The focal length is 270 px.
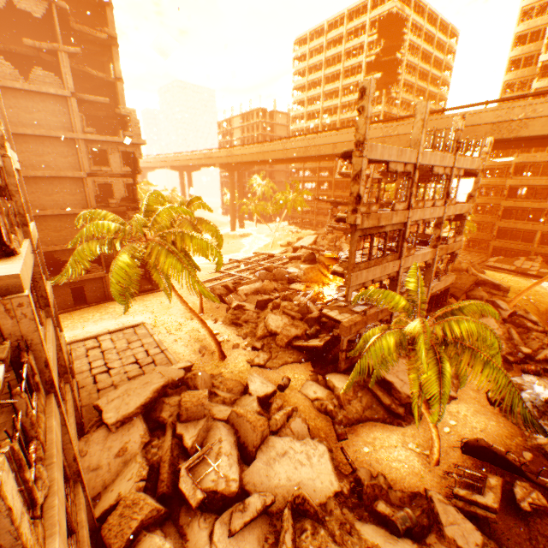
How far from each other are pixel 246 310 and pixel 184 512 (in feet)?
51.1

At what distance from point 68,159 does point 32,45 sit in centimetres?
800

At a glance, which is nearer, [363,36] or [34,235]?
[34,235]

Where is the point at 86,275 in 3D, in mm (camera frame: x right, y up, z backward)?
(-18070, -123, -26344)

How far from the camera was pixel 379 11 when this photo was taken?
46719 mm

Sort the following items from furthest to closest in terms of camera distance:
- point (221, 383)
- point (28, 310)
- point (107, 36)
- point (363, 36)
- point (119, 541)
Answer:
point (363, 36) > point (107, 36) > point (221, 383) > point (119, 541) > point (28, 310)

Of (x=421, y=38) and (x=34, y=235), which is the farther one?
(x=421, y=38)

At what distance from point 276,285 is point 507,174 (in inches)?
2218

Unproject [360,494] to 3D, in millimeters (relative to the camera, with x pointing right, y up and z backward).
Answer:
(3561, -9034, -11227)

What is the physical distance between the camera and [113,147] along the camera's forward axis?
25.3 meters

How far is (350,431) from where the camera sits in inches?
555

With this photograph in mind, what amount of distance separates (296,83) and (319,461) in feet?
243

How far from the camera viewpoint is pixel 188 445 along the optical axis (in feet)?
33.7

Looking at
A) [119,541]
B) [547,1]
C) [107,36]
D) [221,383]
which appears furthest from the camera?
[547,1]

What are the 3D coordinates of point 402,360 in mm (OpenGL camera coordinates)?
(7898, -5362, -16906)

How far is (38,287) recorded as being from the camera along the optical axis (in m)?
9.79

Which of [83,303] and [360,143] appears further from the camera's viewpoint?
[83,303]

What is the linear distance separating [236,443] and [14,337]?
8.65m

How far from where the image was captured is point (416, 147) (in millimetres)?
14984

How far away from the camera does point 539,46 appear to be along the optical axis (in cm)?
3825

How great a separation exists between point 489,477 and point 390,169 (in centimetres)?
1404

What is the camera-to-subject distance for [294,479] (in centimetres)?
1058

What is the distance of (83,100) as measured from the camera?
2348cm
